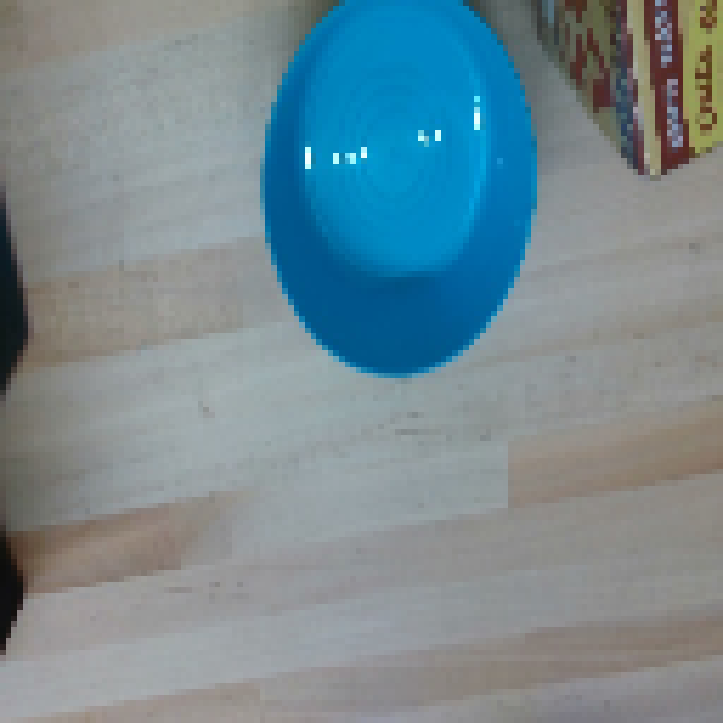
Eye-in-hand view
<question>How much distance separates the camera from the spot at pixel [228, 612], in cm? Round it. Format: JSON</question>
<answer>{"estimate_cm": 46}</answer>
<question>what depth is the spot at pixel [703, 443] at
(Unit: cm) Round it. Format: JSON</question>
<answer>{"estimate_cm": 41}</answer>
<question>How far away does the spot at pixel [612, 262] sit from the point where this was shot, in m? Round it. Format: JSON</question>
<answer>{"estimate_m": 0.38}</answer>
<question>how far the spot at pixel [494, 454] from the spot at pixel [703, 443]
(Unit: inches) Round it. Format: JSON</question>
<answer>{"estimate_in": 5}</answer>
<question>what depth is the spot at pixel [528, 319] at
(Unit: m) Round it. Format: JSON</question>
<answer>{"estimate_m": 0.39}</answer>
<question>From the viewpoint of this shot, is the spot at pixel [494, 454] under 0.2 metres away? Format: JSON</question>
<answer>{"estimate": false}</answer>
